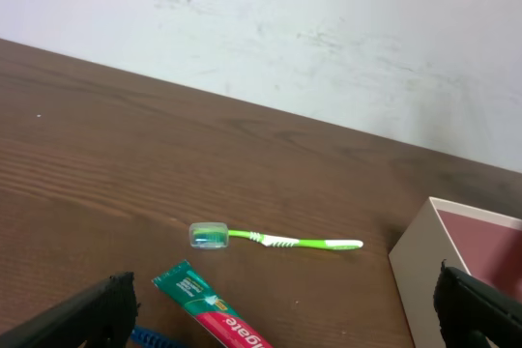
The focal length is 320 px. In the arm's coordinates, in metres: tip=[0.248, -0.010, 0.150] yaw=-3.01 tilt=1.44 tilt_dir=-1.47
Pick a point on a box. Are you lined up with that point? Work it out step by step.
Box: at (486, 243)
Where the gripper would land, going straight down: below the picture
Gap right in the picture ≈ 0.265 m
Gap up in the picture ≈ 0.182 m
Picture right, in the arm's axes = (cos(yaw), sin(yaw)) = (cos(-3.01), sin(-3.01)) = (-0.991, -0.131)
Picture up, in the arm's axes = (-sin(yaw), cos(yaw)) = (0.131, -0.991)
Move = gap right × picture right + gap up × picture up = 0.265 × (-0.991, -0.131) + 0.182 × (0.131, -0.991) = (-0.239, -0.215) m
Target = tip + move = (0.248, -0.010) + (-0.239, -0.215) = (0.009, -0.225) m
Distance to move = √((-0.239)² + (-0.215)²) = 0.321 m
Lined up (within 0.02 m)? 0.321 ≥ 0.02, so no
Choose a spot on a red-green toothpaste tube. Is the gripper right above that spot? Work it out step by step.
Red-green toothpaste tube: at (179, 281)
Where the gripper would land, going straight down: below the picture
Gap right in the picture ≈ -0.040 m
Gap up in the picture ≈ 0.104 m
Picture right, in the arm's axes = (cos(yaw), sin(yaw)) = (cos(-3.01), sin(-3.01)) = (-0.991, -0.131)
Picture up, in the arm's axes = (-sin(yaw), cos(yaw)) = (0.131, -0.991)
Move = gap right × picture right + gap up × picture up = -0.040 × (-0.991, -0.131) + 0.104 × (0.131, -0.991) = (0.053, -0.098) m
Target = tip + move = (0.248, -0.010) + (0.053, -0.098) = (0.301, -0.108) m
Distance to move = √(0.053² + (-0.098)²) = 0.111 m
Lined up (within 0.02 m)? 0.111 ≥ 0.02, so no
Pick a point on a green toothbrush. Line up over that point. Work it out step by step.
Green toothbrush: at (210, 233)
Where the gripper would land, going straight down: below the picture
Gap right in the picture ≈ -0.026 m
Gap up in the picture ≈ 0.162 m
Picture right, in the arm's axes = (cos(yaw), sin(yaw)) = (cos(-3.01), sin(-3.01)) = (-0.991, -0.131)
Picture up, in the arm's axes = (-sin(yaw), cos(yaw)) = (0.131, -0.991)
Move = gap right × picture right + gap up × picture up = -0.026 × (-0.991, -0.131) + 0.162 × (0.131, -0.991) = (0.047, -0.157) m
Target = tip + move = (0.248, -0.010) + (0.047, -0.157) = (0.295, -0.167) m
Distance to move = √(0.047² + (-0.157)²) = 0.164 m
Lined up before moving (within 0.02 m)? 0.164 ≥ 0.02, so no
